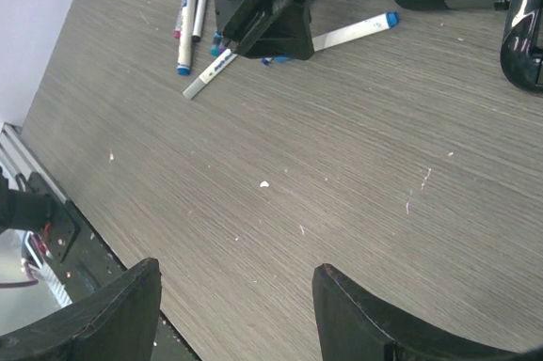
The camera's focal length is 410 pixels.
Prompt: How far past the fingertips, in the pointing direction, is the white pen located at [185, 51]?
Response: 39.5 cm

